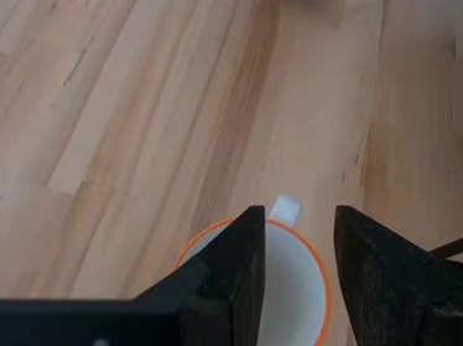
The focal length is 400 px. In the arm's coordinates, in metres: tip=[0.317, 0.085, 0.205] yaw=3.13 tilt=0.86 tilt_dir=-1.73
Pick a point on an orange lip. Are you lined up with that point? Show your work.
Orange lip: at (321, 266)
Where the gripper would land if lowered straight down: (235, 321)
Error right in the picture ≈ 0.036 m
Error up in the picture ≈ 0.017 m
Picture right, in the arm's axes = (cos(yaw), sin(yaw)) = (cos(3.13), sin(3.13)) = (-1.000, 0.012)
Picture up, in the arm's axes = (-sin(yaw), cos(yaw)) = (-0.012, -1.000)
Move = error right · picture right + error up · picture up = 0.036 · (-1.000, 0.012) + 0.017 · (-0.012, -1.000) = (-0.036, -0.017) m
New position = tip + move = (0.317, 0.085) + (-0.036, -0.017) = (0.281, 0.068) m
Length of the move = √((-0.036)² + (-0.017)²) = 0.040 m
Lined up (within 0.02 m)? 0.040 ≥ 0.02, so no
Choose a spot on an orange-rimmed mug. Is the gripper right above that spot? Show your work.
Orange-rimmed mug: at (296, 303)
Where the gripper would land if lowered straight down: (235, 321)
Error right in the picture ≈ 0.024 m
Error up in the picture ≈ -0.001 m
Picture right, in the arm's axes = (cos(yaw), sin(yaw)) = (cos(3.13), sin(3.13)) = (-1.000, 0.012)
Picture up, in the arm's axes = (-sin(yaw), cos(yaw)) = (-0.012, -1.000)
Move = error right · picture right + error up · picture up = 0.024 · (-1.000, 0.012) + (-0.001) · (-0.012, -1.000) = (-0.024, 0.001) m
New position = tip + move = (0.317, 0.085) + (-0.024, 0.001) = (0.293, 0.086) m
Length of the move = √((-0.024)² + 0.001²) = 0.024 m
Lined up (within 0.02 m)? 0.024 ≥ 0.02, so no
